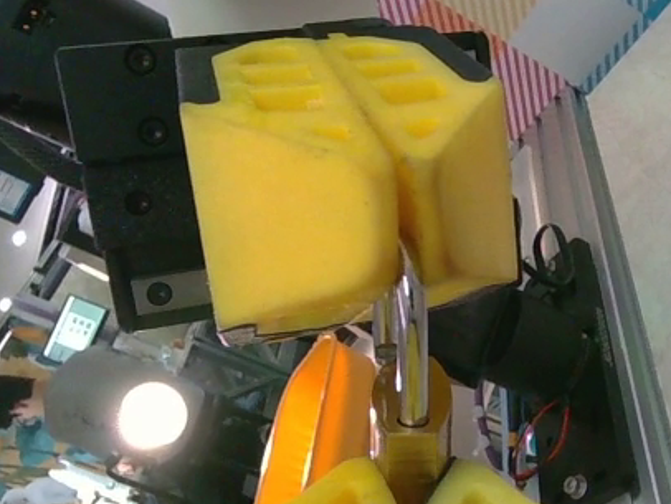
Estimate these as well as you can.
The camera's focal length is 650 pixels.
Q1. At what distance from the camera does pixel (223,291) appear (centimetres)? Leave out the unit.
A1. 9.8

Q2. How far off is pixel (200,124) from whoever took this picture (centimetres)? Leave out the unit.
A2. 9.3

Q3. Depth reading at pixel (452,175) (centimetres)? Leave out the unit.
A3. 8.1

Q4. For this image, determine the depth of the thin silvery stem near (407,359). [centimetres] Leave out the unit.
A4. 8.3

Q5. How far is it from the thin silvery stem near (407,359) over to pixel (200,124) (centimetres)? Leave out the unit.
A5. 4.3

